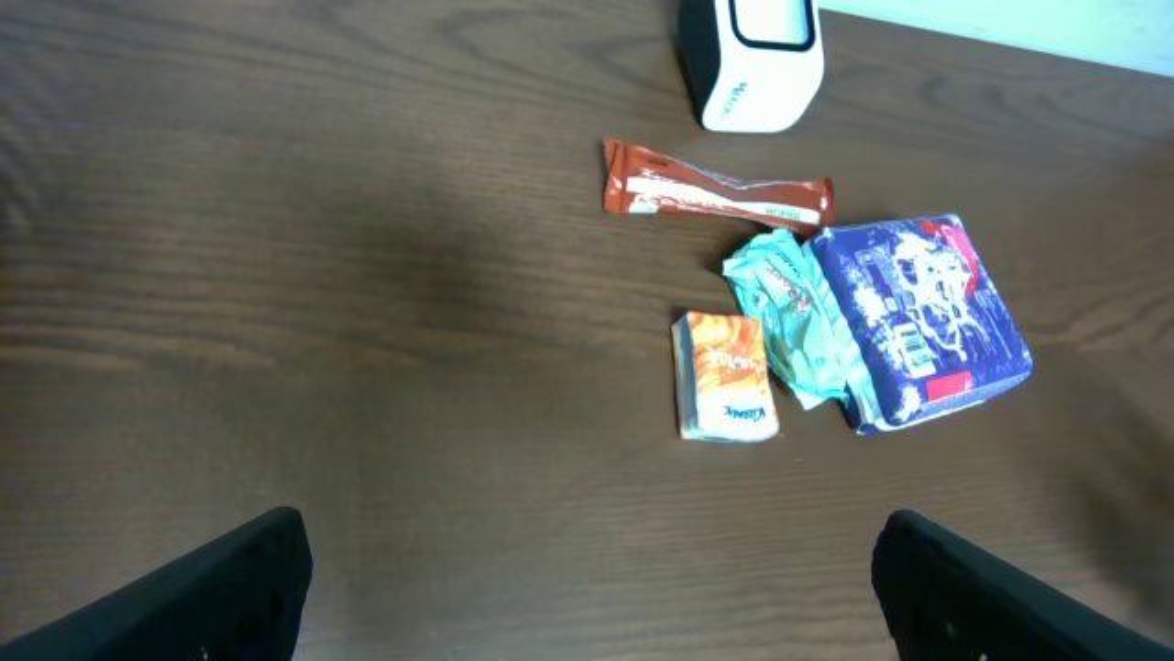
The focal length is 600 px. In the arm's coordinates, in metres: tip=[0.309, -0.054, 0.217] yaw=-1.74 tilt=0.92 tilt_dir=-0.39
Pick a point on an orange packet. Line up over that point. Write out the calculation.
Orange packet: at (657, 184)
Where the gripper would land: (455, 584)
Error right in the image ~ 0.102 m
Error up in the image ~ 0.246 m
Image right, in the arm's axes = (cos(yaw), sin(yaw)) = (cos(-1.74), sin(-1.74)) = (-0.168, -0.986)
Image up, in the arm's axes = (-sin(yaw), cos(yaw)) = (0.986, -0.168)
Move = error right * image right + error up * image up = 0.102 * (-0.168, -0.986) + 0.246 * (0.986, -0.168) = (0.225, -0.142) m
Goal = tip + move = (0.309, -0.054) + (0.225, -0.142) = (0.534, -0.196) m
Distance to move = sqrt(0.225**2 + (-0.142)**2) = 0.266 m
Already lined up (within 0.02 m)? 0.266 >= 0.02, so no
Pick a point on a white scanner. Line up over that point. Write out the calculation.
White scanner: at (747, 39)
Where the gripper would land: (455, 584)
Error right in the image ~ 0.153 m
Error up in the image ~ 0.346 m
Image right, in the arm's axes = (cos(yaw), sin(yaw)) = (cos(-1.74), sin(-1.74)) = (-0.168, -0.986)
Image up, in the arm's axes = (-sin(yaw), cos(yaw)) = (0.986, -0.168)
Move = error right * image right + error up * image up = 0.153 * (-0.168, -0.986) + 0.346 * (0.986, -0.168) = (0.315, -0.209) m
Goal = tip + move = (0.309, -0.054) + (0.315, -0.209) = (0.624, -0.263) m
Distance to move = sqrt(0.315**2 + (-0.209)**2) = 0.378 m
Already lined up (within 0.02 m)? 0.378 >= 0.02, so no
